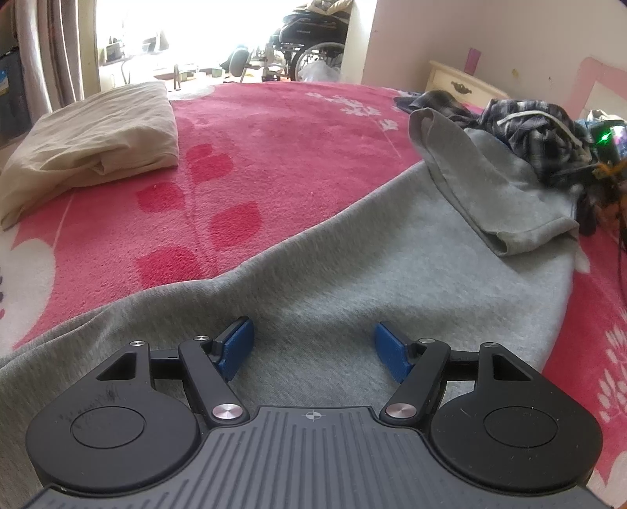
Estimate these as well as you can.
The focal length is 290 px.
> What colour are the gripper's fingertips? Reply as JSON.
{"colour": "blue"}
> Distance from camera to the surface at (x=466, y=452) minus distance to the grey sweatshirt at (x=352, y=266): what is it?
-13.6cm
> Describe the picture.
A gripper faces a bed with a pink patterned cover, with grey fabric spread across it, a folded beige cloth on the left and dark plaid fabric on the right.
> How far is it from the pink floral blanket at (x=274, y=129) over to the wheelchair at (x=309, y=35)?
173.7cm
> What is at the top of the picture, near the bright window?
It is a wheelchair.
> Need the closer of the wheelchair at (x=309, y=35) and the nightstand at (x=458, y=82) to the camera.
the nightstand
